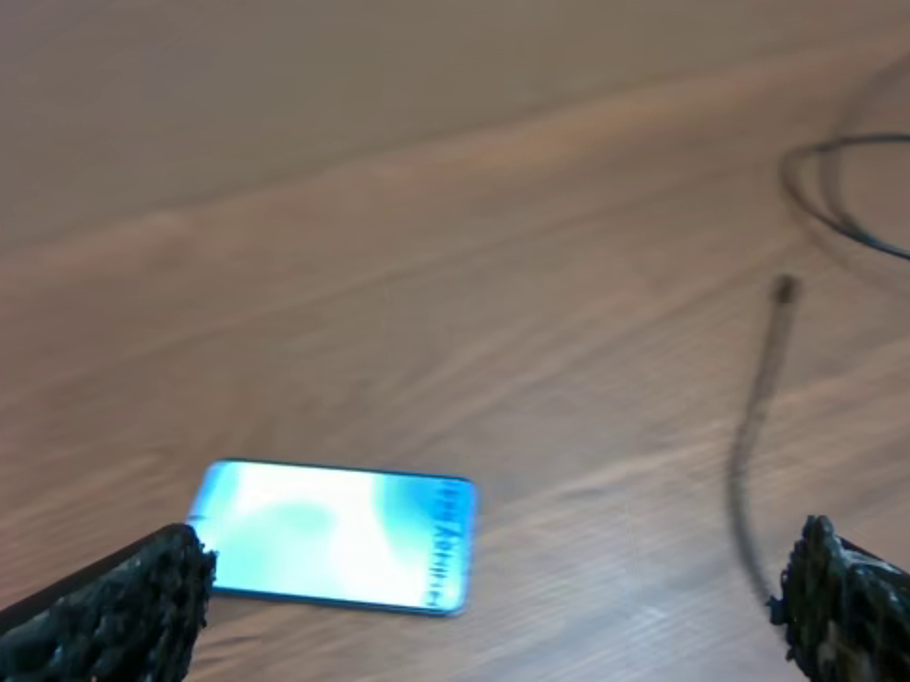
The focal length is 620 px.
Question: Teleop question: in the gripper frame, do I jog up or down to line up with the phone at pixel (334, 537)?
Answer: Go down.

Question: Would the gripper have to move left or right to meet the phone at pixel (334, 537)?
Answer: For the phone at pixel (334, 537), it's left.

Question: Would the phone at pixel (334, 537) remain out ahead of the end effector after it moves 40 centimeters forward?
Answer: no

